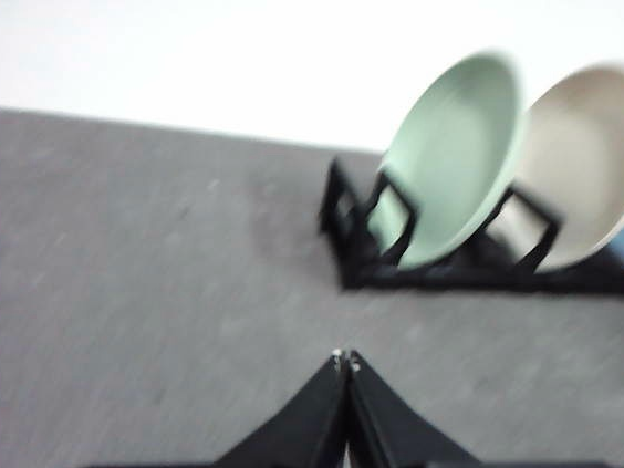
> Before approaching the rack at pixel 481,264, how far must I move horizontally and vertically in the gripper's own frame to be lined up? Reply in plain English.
The gripper should go 14.2cm to the right and 11.1cm down.
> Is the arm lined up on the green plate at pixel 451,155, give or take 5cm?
no
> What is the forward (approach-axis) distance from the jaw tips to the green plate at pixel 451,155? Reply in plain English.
That'd be 38.3cm.
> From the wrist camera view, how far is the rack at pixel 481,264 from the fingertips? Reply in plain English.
Close to 41.9cm.
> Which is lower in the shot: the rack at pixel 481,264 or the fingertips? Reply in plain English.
In the shot, the fingertips appear lower than the rack at pixel 481,264.
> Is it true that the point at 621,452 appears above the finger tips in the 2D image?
No.
